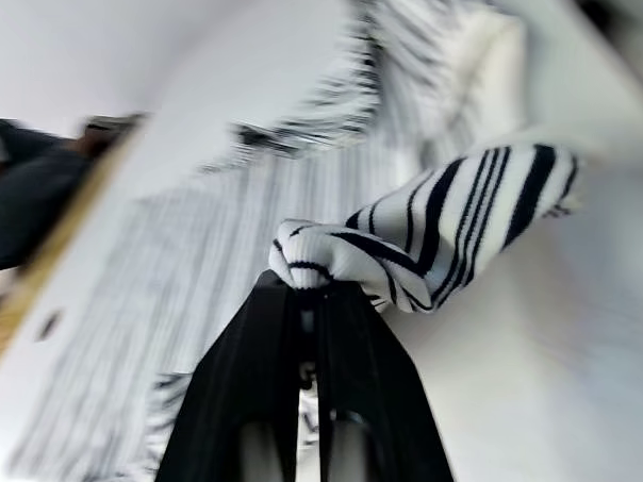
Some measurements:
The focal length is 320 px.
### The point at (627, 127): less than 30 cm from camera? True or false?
True.

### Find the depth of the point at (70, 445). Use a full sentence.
Relative to the camera, the point at (70, 445) sits at a depth of 22.6 cm.

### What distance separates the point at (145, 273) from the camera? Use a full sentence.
In this image, the depth of the point at (145, 273) is roughly 31.0 cm.

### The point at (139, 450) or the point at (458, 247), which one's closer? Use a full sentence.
In this photo, of the point at (458, 247) and the point at (139, 450), the one closer to the camera is the point at (458, 247).

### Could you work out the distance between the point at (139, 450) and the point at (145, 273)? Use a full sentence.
The distance from the point at (139, 450) to the point at (145, 273) is 16.8 cm.

